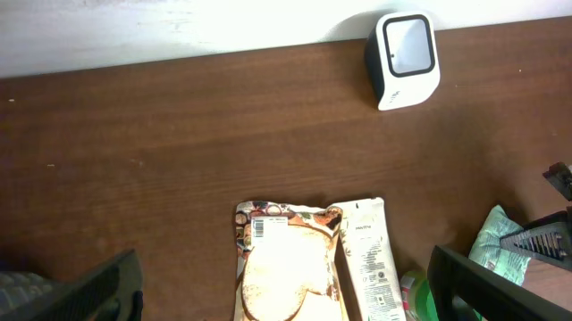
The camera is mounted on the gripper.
For the fingertips to be even with the packet at x=287, y=233, the arm must advance 24 cm.
